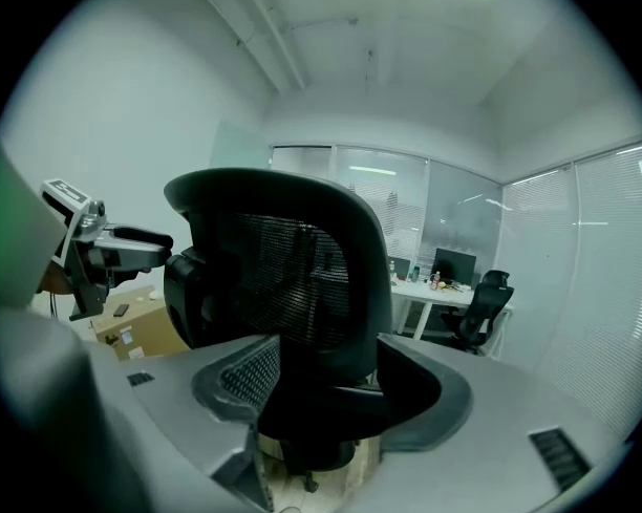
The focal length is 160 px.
What's the camera depth reading for the point at (454, 329)? Tell me briefly.
The estimated depth of the point at (454, 329) from the camera is 4.8 ft.
Along the viewing direction, how far away is the point at (221, 126)? Tell me briefly.
Relative to the camera, the point at (221, 126) sits at a depth of 4.4 ft.
Calculate the distance from the point at (226, 144) to the point at (221, 126). Tell me briefly.
The straight-line distance between the point at (226, 144) and the point at (221, 126) is 0.7 ft.
